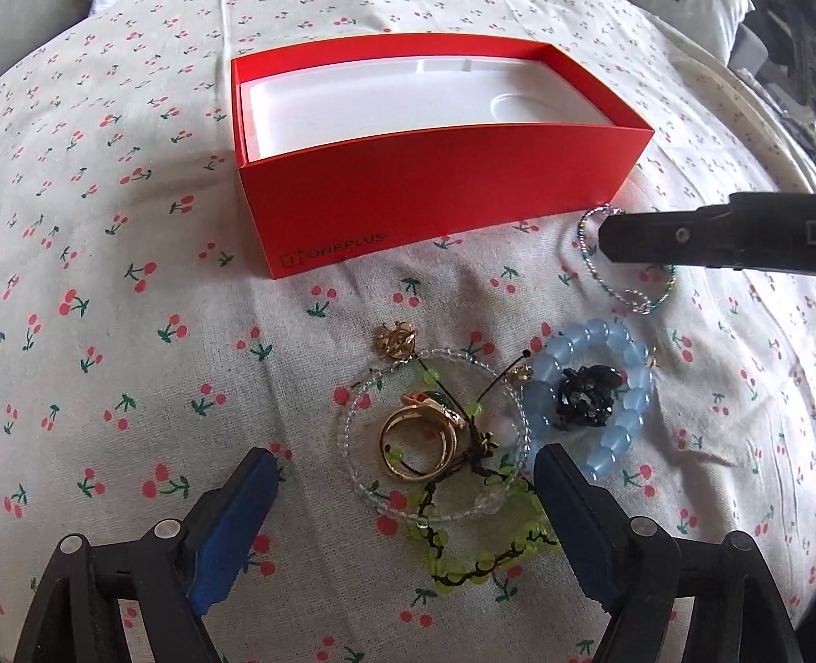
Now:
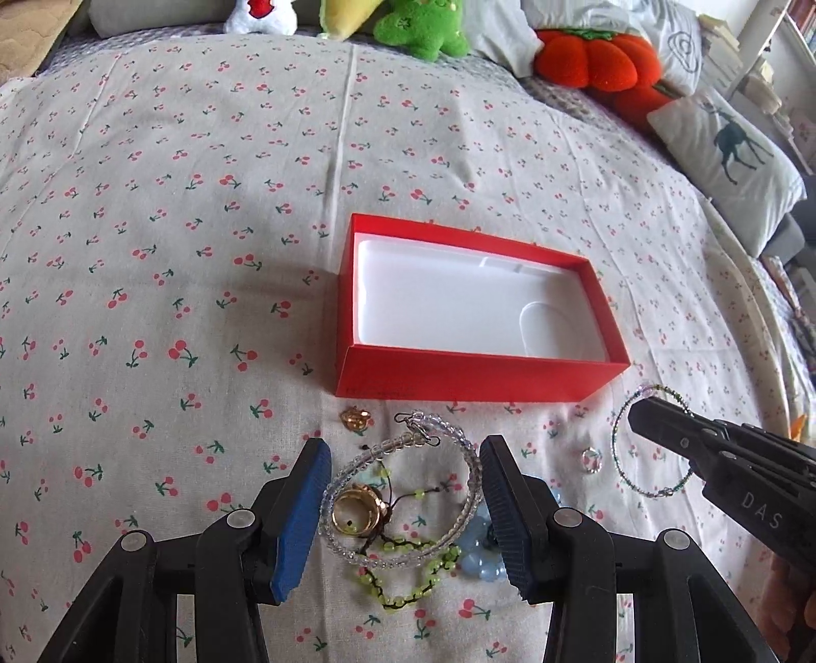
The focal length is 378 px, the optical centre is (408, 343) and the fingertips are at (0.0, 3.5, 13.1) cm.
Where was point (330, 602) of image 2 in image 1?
[347, 587]
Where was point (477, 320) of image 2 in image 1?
[433, 121]
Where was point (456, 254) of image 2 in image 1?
[382, 66]
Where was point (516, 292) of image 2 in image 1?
[475, 89]
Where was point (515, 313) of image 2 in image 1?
[484, 108]
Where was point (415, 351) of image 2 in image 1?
[343, 144]
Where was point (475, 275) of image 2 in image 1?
[414, 82]
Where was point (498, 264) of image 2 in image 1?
[441, 66]
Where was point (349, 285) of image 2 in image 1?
[238, 123]
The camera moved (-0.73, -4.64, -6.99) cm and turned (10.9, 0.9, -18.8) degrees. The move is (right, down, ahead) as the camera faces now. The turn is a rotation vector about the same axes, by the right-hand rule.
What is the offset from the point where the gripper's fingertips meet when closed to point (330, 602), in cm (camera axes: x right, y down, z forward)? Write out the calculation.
Same point in image 1: (347, 587)
Lens distortion: significant, but it mostly cancels in the depth
Without the rotation = (347, 587) rotated by (-10.9, -0.9, 18.8) degrees = (231, 663)
Parallax in x = 231 − 330 = -99 px
Pixels from centre = 231 − 408 = -177 px
Depth = (focal length × move right − pixels from centre × move ahead) ÷ parallax = (378 × (-0.73) − (-177) × (-6.99)) ÷ (-99) = (-275.94 − 1237.23) ÷ (-99) = -1513.17 ÷ (-99) = 15.3 cm
Right of the camera ≈ -3.9 cm
Down from the camera ≈ 12.9 cm
Offset = (right, down, depth) − fingertips = (-3.9, 12.9, 15.3) − (0.0, 3.5, 13.1) = (-3.9, 9.4, 2.2) cm
Between the fingers? no
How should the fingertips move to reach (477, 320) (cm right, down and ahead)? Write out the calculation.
Same point in image 1: (433, 121)
Lens distortion: too large to triangulate
Depth by eye ≈ 22.8 cm
Right of the camera = (x − centre x) × depth ÷ focal length = (477 − 408) × 22.8 ÷ 378 = 4.2 cm
Down from the camera = (y − centre y) × depth ÷ focal length = (320 − 343) × 22.8 ÷ 378 = -1.4 cm
Offset = (right, down, depth) − fingertips = (4.2, -1.4, 22.8) − (0.0, 3.5, 13.1) = (4.2, -4.9, 9.7) cm
Between the fingers? no
